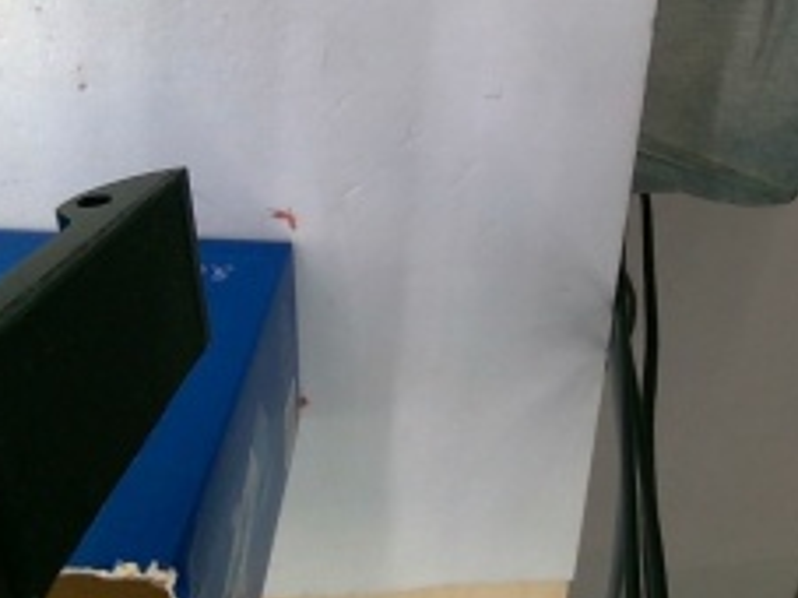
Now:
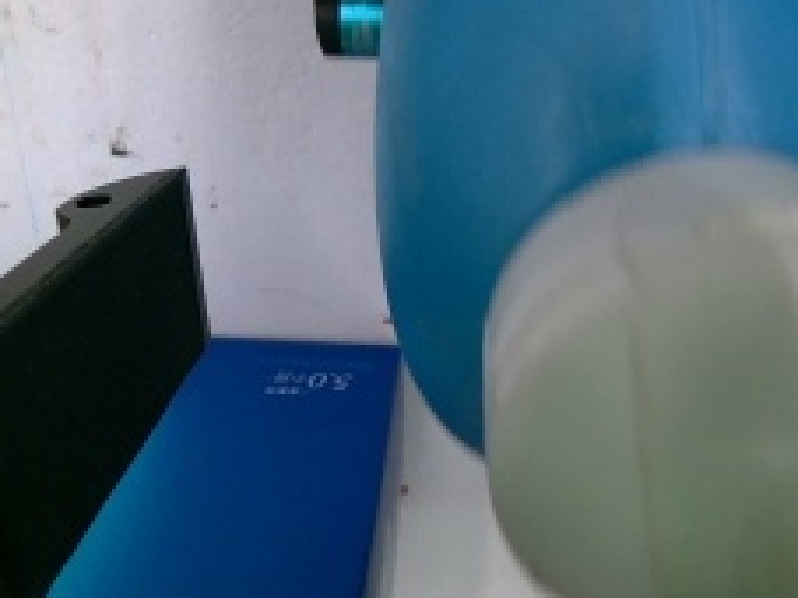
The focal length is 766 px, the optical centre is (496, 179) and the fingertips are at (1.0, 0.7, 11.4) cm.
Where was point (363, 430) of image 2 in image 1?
[240, 322]
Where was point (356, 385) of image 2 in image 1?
[238, 277]
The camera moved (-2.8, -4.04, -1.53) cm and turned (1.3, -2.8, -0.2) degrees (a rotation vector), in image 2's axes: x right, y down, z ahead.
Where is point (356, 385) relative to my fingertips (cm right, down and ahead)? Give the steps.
In image 1: (238, 277)
Lens distortion: small
With the camera's turn undone = (238, 277) rotated by (-1.3, 2.8, 0.2) degrees = (278, 292)
Shift in y = 292 - 385 = -93 px
Pixels from centre = 292 - 179 = 113 px
Depth = (focal length × move down - pixels from centre × move ahead) / shift = (766 × (-4.04) - 113 × (-1.53)) / (-93) = (-3094.64 - (-172.89)) / (-93) = -2921.75 / (-93) = 31.4 cm
Right of the camera = (x - centre x) × depth / focal length = (356 - 496) × 31.4 / 766 = -5.7 cm
Down from the camera = (y - centre y) × depth / focal length = (385 - 179) × 31.4 / 766 = 8.4 cm
From the fingertips = (right, down, depth) - fingertips = (-5.7, 8.4, 31.4) - (1.0, 0.7, 11.4) = (-6.7, 7.7, 20.0) cm
Between the fingers? no
